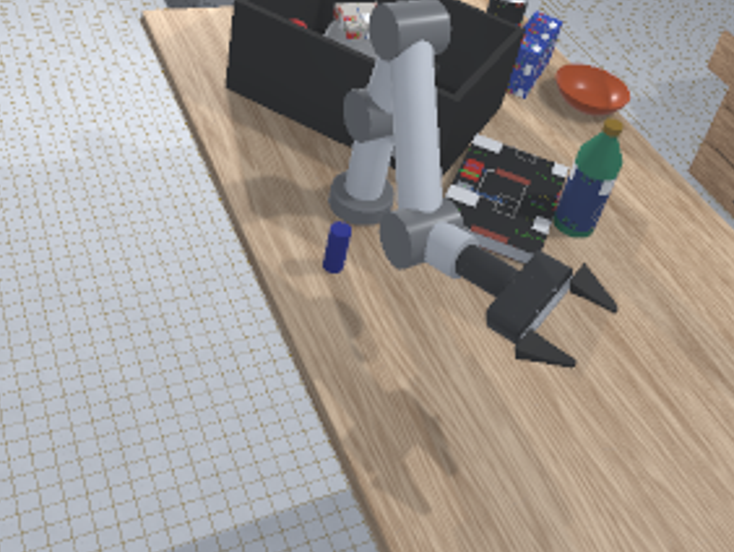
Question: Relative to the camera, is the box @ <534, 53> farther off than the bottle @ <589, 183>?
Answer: yes

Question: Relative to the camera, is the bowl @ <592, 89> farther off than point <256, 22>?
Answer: yes

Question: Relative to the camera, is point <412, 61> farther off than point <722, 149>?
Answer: no

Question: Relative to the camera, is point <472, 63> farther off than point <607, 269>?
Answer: yes

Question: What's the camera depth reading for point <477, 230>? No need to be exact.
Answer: 1.4 m

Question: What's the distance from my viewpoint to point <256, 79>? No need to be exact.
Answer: 1.5 m

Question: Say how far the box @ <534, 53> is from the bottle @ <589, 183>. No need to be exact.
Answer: 0.4 m

